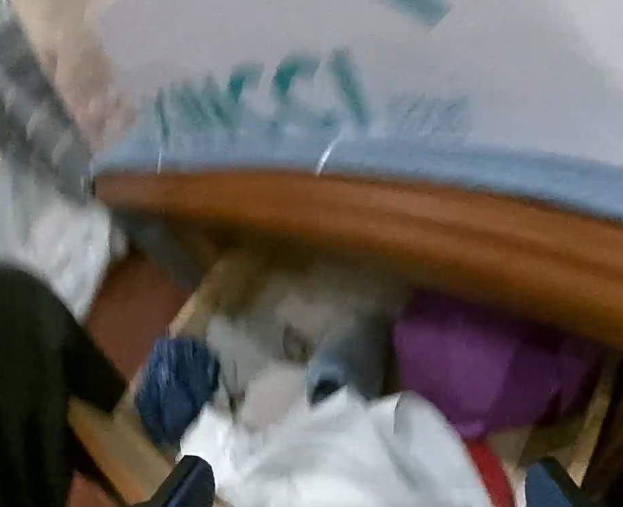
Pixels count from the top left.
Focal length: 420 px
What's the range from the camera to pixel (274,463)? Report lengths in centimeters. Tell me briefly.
Estimated at 22.3 centimeters.

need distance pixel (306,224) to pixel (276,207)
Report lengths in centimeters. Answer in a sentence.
That's roughly 1.6 centimeters.

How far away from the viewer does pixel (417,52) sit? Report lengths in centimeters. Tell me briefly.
Depth: 11.9 centimeters.

